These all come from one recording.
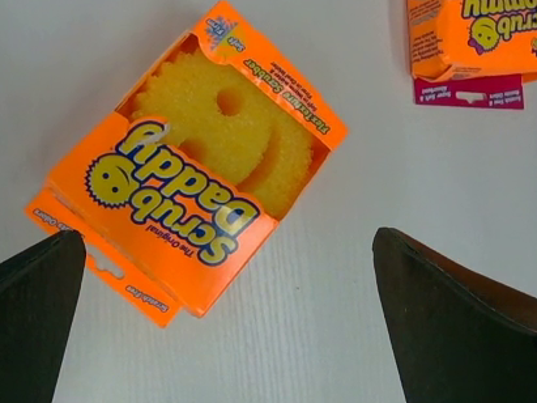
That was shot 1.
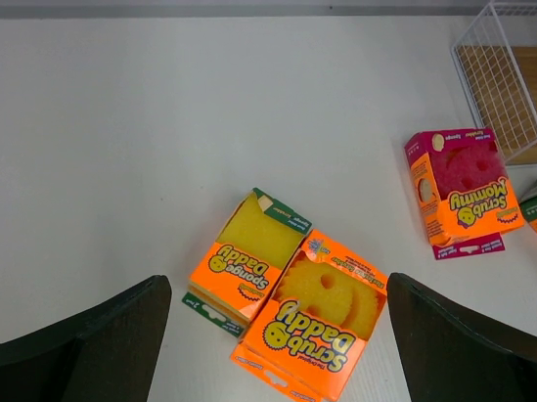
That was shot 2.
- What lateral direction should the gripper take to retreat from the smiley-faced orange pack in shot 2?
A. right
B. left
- B.
